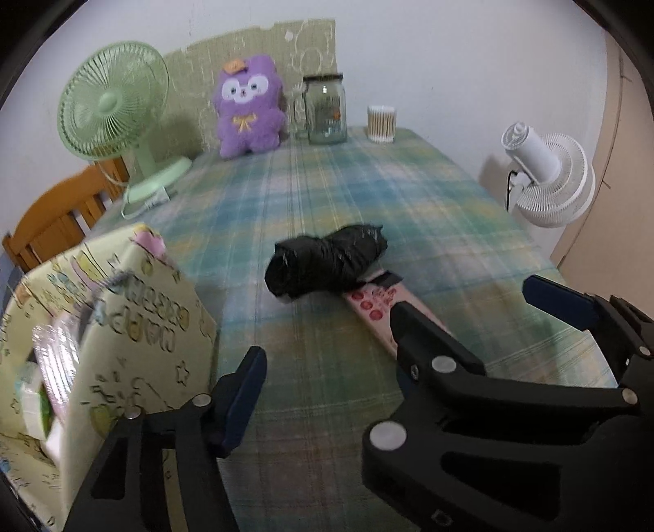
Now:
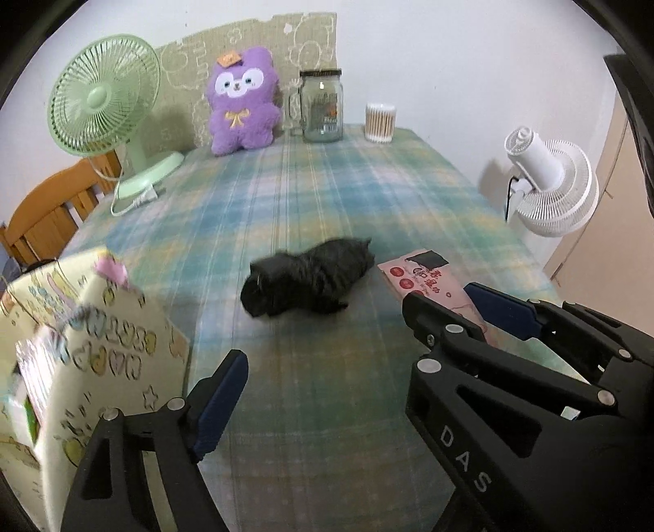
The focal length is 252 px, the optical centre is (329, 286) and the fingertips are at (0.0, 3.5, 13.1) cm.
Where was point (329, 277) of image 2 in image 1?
[347, 257]
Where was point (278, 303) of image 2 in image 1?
[301, 282]
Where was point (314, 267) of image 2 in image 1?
[333, 248]
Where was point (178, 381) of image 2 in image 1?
[207, 361]
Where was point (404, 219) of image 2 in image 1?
[411, 209]
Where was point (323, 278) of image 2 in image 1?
[341, 258]
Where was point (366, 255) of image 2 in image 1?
[379, 238]
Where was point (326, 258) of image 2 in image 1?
[343, 241]
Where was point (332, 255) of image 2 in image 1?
[348, 238]
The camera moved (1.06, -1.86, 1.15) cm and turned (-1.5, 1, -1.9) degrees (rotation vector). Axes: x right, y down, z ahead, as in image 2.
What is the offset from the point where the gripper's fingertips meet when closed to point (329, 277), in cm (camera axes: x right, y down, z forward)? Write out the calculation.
Match in image 1: (347, 257)
Lens distortion: small
With the camera's turn undone = (347, 257) rotated by (1.5, -1, 1.9) degrees = (344, 251)
Disparity in y = 251 - 277 = -26 px
Pixels from centre = 251 - 286 = -35 px
Depth = (focal length * move down - pixels from centre * move ahead) / disparity = (252 * (-1.86) - (-35) * 1.15) / (-26) = (-468.72 - (-40.25)) / (-26) = -428.47 / (-26) = 16.5 cm
Right of the camera = (x - centre x) * depth / focal length = (329 - 329) * 16.5 / 252 = 0.0 cm
Down from the camera = (y - centre y) * depth / focal length = (277 - 286) * 16.5 / 252 = -0.6 cm
Offset = (right, down, depth) - fingertips = (0.0, -0.6, 16.5) - (0.0, 3.5, 13.1) = (0.0, -4.1, 3.4) cm
Between the fingers? no
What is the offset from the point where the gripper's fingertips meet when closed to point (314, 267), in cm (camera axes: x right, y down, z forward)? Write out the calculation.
Match in image 1: (333, 248)
Lens distortion: small
With the camera's turn undone = (333, 248) rotated by (1.5, -1, 1.9) degrees = (330, 241)
Disparity in y = 241 - 267 = -26 px
Pixels from centre = 241 - 286 = -45 px
Depth = (focal length * move down - pixels from centre * move ahead) / disparity = (252 * (-1.86) - (-45) * 1.15) / (-26) = (-468.72 - (-51.75)) / (-26) = -416.97 / (-26) = 16.0 cm
Right of the camera = (x - centre x) * depth / focal length = (314 - 329) * 16.0 / 252 = -1.0 cm
Down from the camera = (y - centre y) * depth / focal length = (267 - 286) * 16.0 / 252 = -1.2 cm
Offset = (right, down, depth) - fingertips = (-1.0, -1.2, 16.0) - (0.0, 3.5, 13.1) = (-1.0, -4.7, 2.9) cm
Between the fingers? no
